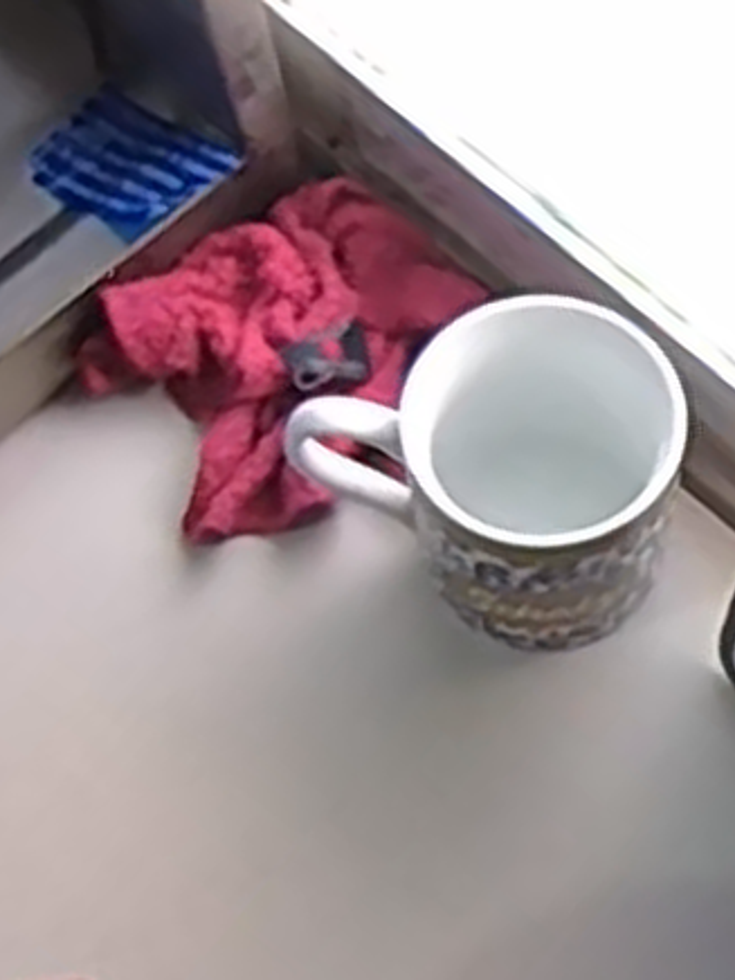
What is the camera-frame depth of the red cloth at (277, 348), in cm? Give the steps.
Opposite edges: (188, 499), (487, 294)
Physical size across the view ~ 13.9 cm
Size in the image = sqrt((487 - 188)**2 + (499 - 294)**2) = 363 px
Focal length ~ 1640 px
Distance = focal length * physical size / size in the image = 1640 * 13.9 / 363 = 62.8 cm
